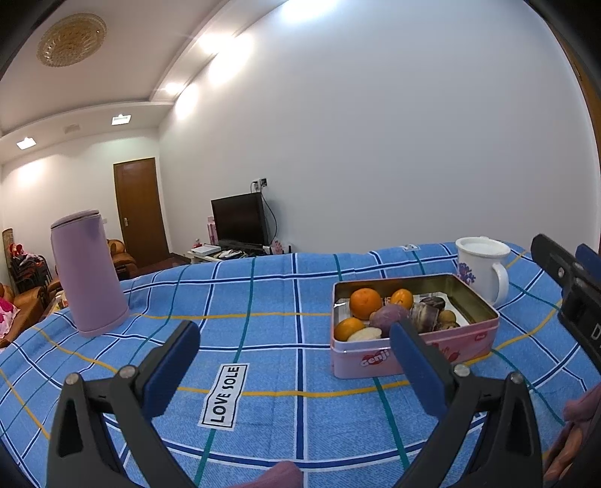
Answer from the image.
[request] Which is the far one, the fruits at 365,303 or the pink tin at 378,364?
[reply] fruits
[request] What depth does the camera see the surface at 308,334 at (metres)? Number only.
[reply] 0.297
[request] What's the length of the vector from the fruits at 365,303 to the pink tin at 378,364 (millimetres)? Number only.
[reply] 103
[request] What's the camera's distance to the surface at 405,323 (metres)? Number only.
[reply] 0.097
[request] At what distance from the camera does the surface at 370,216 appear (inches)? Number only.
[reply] 52.9
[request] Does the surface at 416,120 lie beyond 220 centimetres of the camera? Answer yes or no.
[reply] no
